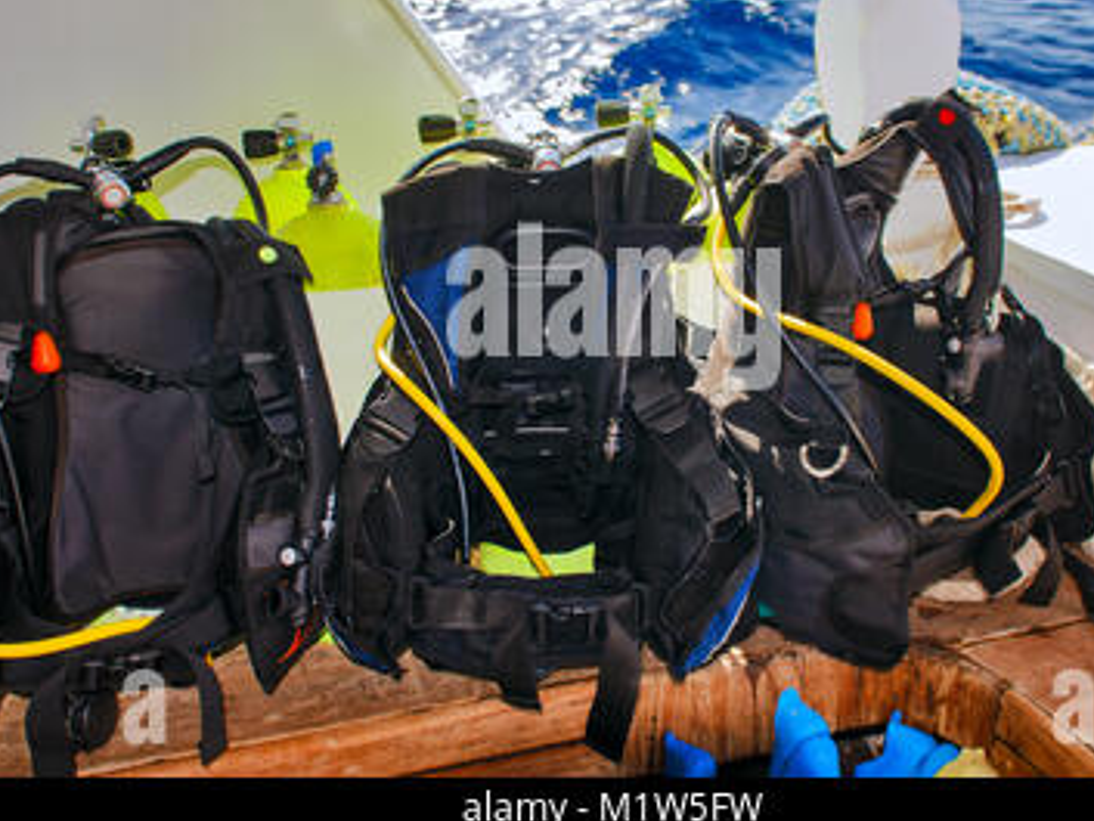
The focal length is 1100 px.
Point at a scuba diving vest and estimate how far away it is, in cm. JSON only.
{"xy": [537, 435], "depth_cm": 122.7}
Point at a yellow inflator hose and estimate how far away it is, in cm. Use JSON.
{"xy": [875, 367], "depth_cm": 115.0}
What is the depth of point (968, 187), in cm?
117.1
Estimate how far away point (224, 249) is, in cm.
109.7
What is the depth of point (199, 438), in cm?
113.7
